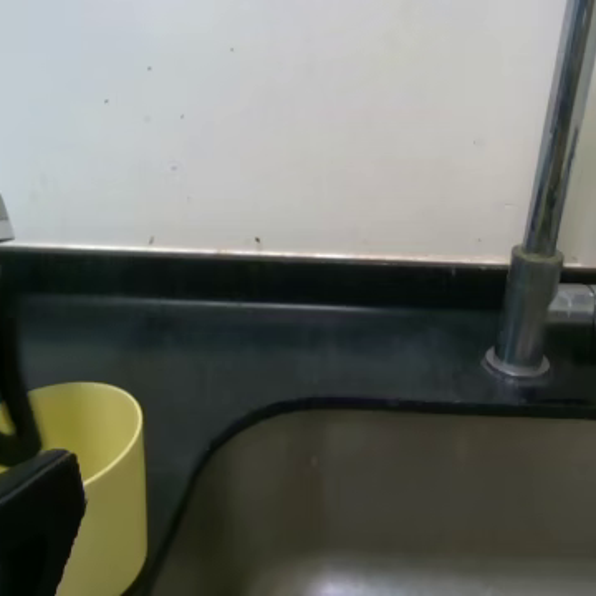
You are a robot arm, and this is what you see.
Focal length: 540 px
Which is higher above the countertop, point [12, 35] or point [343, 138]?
point [12, 35]
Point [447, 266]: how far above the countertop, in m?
0.05 metres
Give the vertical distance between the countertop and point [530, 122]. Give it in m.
0.17 metres
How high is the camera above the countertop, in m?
0.25 metres
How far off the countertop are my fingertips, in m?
0.17 metres
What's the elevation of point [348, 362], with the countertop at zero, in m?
0.00 metres
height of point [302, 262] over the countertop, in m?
0.04 metres
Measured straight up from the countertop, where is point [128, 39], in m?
0.22 metres
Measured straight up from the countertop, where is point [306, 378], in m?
0.00 metres
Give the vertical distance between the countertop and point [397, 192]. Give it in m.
0.11 metres
